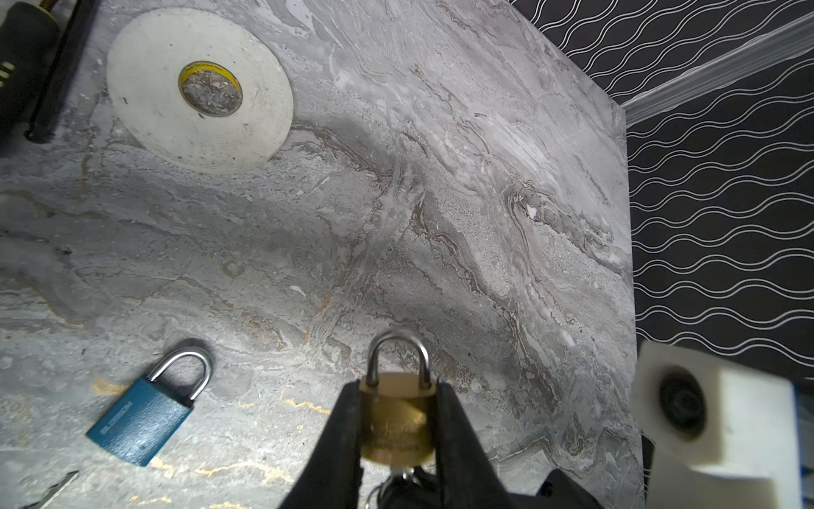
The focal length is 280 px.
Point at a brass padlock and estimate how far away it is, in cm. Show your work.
Position in the image: (397, 395)
Endpoints: (361, 398), (434, 398)
Span in pixels = 434 - 361 = 73 px
Actual span ~ 2.0 cm
Distance = focal length * actual span / span in pixels = 280 * 2.0 / 73 = 7.7 cm
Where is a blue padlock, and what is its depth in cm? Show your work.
Position in the image: (137, 426)
Endpoints: (135, 382), (179, 425)
Span in pixels = sqrt((179 - 135)**2 + (425 - 382)**2) = 62 px
Actual span ~ 3.7 cm
Distance = focal length * actual span / span in pixels = 280 * 3.7 / 62 = 16.7 cm
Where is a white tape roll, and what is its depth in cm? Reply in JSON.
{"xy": [171, 37], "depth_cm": 20.9}
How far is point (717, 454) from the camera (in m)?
0.081
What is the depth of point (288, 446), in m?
0.220
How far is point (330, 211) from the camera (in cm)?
26.1
